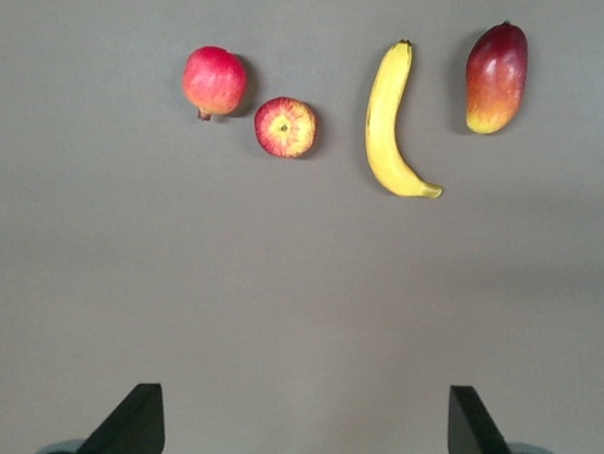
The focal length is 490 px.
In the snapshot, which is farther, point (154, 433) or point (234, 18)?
point (234, 18)

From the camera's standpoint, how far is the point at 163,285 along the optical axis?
71.6 centimetres

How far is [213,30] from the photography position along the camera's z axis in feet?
2.057

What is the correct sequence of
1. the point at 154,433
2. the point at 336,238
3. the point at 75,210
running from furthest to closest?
1. the point at 75,210
2. the point at 336,238
3. the point at 154,433

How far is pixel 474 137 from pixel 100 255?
21.47 inches

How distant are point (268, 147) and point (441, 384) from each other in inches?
15.83

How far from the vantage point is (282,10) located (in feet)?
1.987

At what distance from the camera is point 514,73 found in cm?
51.8

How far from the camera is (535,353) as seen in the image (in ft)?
2.075

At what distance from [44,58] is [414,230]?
0.548m

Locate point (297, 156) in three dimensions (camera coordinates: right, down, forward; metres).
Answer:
(-0.005, -0.093, 0.639)

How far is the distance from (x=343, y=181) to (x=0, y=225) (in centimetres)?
51.5

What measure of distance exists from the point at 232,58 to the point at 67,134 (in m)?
0.277

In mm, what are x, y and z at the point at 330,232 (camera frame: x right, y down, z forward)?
(39, 8, 654)

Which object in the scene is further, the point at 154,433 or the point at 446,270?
the point at 446,270

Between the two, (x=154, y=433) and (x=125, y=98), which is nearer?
(x=154, y=433)

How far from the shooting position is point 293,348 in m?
0.698

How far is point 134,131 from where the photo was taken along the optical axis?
2.215ft

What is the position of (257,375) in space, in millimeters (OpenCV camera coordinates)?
(-64, 218, 718)

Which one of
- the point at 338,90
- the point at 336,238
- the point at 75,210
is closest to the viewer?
the point at 338,90

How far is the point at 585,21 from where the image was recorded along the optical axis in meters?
0.541

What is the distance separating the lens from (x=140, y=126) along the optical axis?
0.672 meters

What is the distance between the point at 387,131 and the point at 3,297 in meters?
0.632
